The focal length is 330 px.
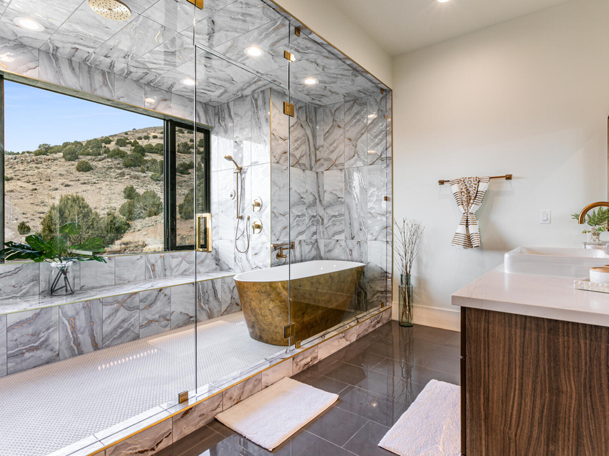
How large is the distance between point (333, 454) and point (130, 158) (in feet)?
9.67

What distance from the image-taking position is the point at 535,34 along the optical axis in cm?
296

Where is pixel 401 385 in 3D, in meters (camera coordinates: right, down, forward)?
(0.66, 1.08, 2.25)

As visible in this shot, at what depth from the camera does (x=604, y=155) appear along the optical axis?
8.83 feet

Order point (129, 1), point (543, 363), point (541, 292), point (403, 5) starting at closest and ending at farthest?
point (543, 363) → point (541, 292) → point (129, 1) → point (403, 5)

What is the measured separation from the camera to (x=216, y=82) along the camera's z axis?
199cm

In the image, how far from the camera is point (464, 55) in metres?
3.30

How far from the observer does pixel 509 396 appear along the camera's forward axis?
108 cm

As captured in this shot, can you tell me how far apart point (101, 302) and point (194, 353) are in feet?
4.06

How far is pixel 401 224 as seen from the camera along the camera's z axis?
3.72m

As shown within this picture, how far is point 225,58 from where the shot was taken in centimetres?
208

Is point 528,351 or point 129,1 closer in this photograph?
point 528,351

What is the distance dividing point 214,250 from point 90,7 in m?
1.79

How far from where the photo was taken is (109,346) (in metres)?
2.71

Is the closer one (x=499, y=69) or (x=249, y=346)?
(x=249, y=346)

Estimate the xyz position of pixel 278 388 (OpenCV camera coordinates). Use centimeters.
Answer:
(-18, 108, 218)

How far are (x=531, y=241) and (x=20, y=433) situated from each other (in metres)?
3.90

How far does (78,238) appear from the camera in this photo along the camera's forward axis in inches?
113

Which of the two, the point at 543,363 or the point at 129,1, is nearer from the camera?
the point at 543,363

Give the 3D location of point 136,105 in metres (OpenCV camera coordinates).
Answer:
(-1.54, -1.12, 2.96)

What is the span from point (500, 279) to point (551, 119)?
7.36 feet

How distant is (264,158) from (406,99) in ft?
7.13

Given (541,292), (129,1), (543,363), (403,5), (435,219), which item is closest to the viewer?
(543,363)
